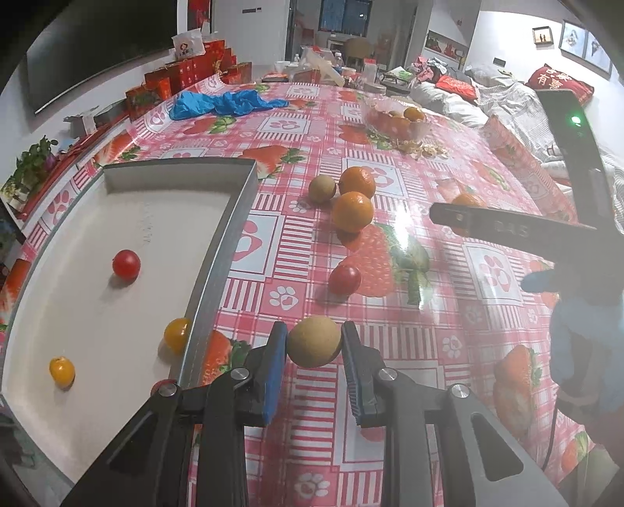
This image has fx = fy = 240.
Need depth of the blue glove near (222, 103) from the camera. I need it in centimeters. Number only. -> 35.6
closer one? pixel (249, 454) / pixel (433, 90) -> pixel (249, 454)
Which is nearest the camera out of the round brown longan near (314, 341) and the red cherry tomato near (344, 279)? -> round brown longan
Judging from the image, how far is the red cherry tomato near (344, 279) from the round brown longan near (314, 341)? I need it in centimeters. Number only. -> 6.2
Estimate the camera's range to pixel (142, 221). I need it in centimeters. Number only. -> 18.6
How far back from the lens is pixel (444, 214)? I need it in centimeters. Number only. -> 16.7
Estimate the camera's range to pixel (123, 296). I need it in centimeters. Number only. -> 14.2
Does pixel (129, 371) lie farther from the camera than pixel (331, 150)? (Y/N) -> N
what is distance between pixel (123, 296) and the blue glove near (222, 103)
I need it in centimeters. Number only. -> 39.6
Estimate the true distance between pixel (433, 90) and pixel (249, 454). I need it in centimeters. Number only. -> 250.3
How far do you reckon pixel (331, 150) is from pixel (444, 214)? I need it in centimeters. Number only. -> 18.3
